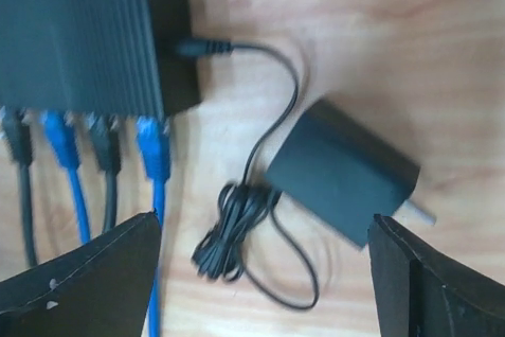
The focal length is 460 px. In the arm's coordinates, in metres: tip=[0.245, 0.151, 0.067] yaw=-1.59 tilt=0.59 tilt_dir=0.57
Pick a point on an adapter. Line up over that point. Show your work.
Adapter: at (51, 30)
Spot straight below the gripper: (288, 189)
Gap right in the picture ≈ -0.103 m
Gap up in the picture ≈ 0.058 m
Picture right, in the arm's axes = (cos(yaw), sin(yaw)) = (cos(-1.59), sin(-1.59)) = (-0.019, -1.000)
Picture up, in the arm's axes = (-sin(yaw), cos(yaw)) = (1.000, -0.019)
Move = gap right × picture right + gap up × picture up = -0.103 × (-0.019, -1.000) + 0.058 × (1.000, -0.019) = (0.060, 0.102) m
Target = tip + move = (0.245, 0.151) + (0.060, 0.102) = (0.305, 0.253) m
Distance to move = √(0.060² + 0.102²) = 0.118 m
Lined up before the move (within 0.02 m)? 0.118 ≥ 0.02, so no
